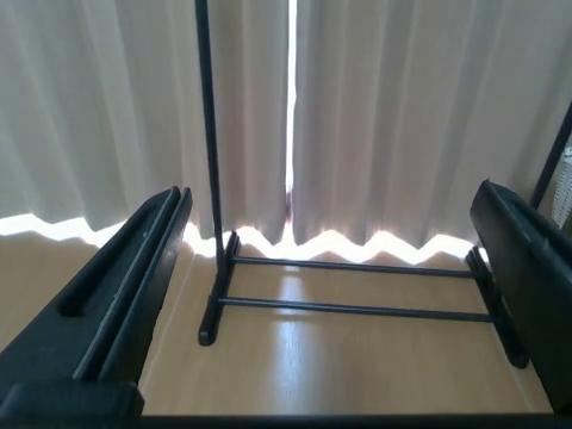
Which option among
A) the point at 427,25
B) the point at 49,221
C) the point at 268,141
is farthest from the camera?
the point at 49,221

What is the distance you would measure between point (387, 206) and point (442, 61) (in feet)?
1.435

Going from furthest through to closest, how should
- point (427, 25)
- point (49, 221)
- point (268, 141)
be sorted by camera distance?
point (49, 221) → point (268, 141) → point (427, 25)

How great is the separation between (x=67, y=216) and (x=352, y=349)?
0.988 m

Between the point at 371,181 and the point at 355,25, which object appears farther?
the point at 371,181

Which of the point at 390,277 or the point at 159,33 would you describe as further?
the point at 390,277

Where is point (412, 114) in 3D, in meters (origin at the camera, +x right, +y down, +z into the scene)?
(0.334, -0.262, 1.009)

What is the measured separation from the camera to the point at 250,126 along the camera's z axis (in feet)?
3.553

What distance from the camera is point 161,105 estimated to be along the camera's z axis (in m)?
1.044

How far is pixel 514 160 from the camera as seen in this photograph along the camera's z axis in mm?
1042

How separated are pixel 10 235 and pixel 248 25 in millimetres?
1025

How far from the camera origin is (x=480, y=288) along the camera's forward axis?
1.093 m

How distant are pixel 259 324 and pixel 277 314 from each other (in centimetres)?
5.7

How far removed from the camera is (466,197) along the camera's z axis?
44.61 inches

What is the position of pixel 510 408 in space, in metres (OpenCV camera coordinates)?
(0.487, 0.420, 0.818)

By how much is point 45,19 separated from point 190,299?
0.770 metres

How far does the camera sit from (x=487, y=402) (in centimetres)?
83.6

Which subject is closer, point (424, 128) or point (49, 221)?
point (424, 128)

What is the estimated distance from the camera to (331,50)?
93.9cm

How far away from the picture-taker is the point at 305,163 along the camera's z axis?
3.570ft

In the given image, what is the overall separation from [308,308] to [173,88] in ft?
2.214

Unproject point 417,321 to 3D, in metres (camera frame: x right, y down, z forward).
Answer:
(0.348, 0.280, 1.013)

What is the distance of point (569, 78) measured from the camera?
0.927 meters
